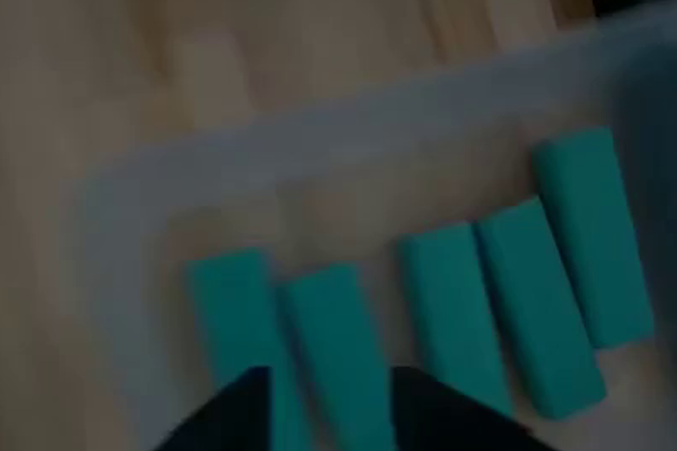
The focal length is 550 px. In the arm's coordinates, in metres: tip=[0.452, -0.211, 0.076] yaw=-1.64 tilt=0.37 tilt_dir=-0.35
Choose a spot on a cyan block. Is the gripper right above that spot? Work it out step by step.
Cyan block: at (232, 291)
Where the gripper would land: (293, 354)
Offset right in the picture ≈ -0.019 m
Offset up in the picture ≈ 0.020 m
Picture right, in the arm's axes = (cos(yaw), sin(yaw)) = (cos(-1.64), sin(-1.64)) = (-0.069, -0.998)
Picture up, in the arm's axes = (-sin(yaw), cos(yaw)) = (0.998, -0.069)
Move = offset right × picture right + offset up × picture up = -0.019 × (-0.069, -0.998) + 0.020 × (0.998, -0.069) = (0.021, 0.018) m
Target = tip + move = (0.452, -0.211) + (0.021, 0.018) = (0.473, -0.193) m
Distance to move = √(0.021² + 0.018²) = 0.028 m
Lined up (within 0.02 m)? 0.028 ≥ 0.02, so no
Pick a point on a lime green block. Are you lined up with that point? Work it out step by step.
Lime green block: at (524, 266)
Where the gripper would land: (293, 354)
Offset right in the picture ≈ 0.073 m
Offset up in the picture ≈ 0.028 m
Picture right, in the arm's axes = (cos(yaw), sin(yaw)) = (cos(-1.64), sin(-1.64)) = (-0.069, -0.998)
Picture up, in the arm's axes = (-sin(yaw), cos(yaw)) = (0.998, -0.069)
Move = offset right × picture right + offset up × picture up = 0.073 × (-0.069, -0.998) + 0.028 × (0.998, -0.069) = (0.023, -0.075) m
Target = tip + move = (0.452, -0.211) + (0.023, -0.075) = (0.475, -0.286) m
Distance to move = √(0.023² + (-0.075)²) = 0.078 m
Lined up (within 0.02 m)? 0.078 ≥ 0.02, so no
